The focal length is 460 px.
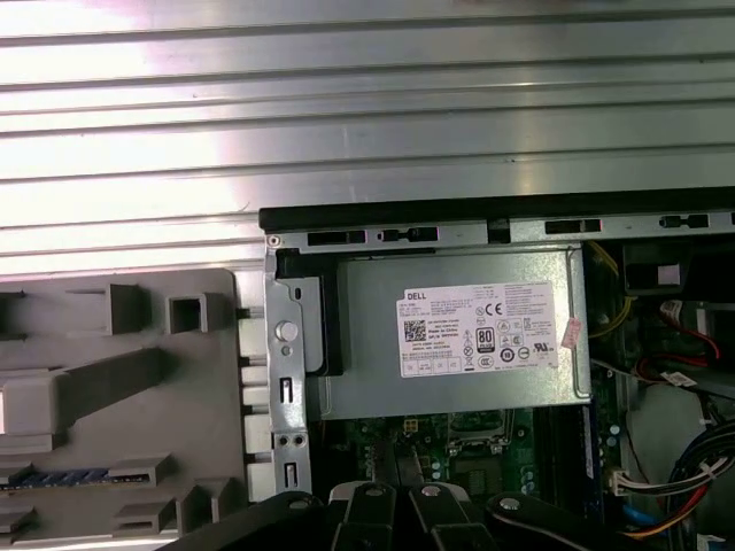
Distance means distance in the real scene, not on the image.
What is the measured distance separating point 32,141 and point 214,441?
0.294 meters

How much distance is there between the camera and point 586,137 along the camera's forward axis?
1.276ft

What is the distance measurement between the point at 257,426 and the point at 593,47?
433 mm

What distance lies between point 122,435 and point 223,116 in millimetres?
277

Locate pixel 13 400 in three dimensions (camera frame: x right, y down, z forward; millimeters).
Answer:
(-180, 60, 228)

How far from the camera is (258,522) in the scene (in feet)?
0.307

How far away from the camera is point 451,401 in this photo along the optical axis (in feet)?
0.723

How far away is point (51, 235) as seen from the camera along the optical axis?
1.235ft

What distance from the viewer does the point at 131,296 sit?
1.169 ft

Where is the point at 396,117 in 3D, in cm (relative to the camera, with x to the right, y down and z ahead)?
(2.5, -13.9, 38.6)

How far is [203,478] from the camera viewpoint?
1.199 ft

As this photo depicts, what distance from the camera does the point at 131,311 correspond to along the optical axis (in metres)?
0.355

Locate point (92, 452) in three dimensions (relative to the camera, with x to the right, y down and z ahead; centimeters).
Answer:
(-22.3, 13.9, 36.4)

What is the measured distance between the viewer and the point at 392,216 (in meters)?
0.211

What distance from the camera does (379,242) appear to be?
212mm

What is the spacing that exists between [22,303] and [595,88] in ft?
1.692

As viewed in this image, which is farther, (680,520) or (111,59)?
(111,59)

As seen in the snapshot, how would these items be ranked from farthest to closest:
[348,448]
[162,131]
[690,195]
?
[162,131] → [348,448] → [690,195]

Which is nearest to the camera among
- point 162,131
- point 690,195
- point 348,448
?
point 690,195

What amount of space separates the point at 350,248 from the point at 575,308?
0.375 ft

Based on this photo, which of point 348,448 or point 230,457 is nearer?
point 348,448

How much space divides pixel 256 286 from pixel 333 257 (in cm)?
18.3

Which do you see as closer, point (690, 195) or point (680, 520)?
point (690, 195)
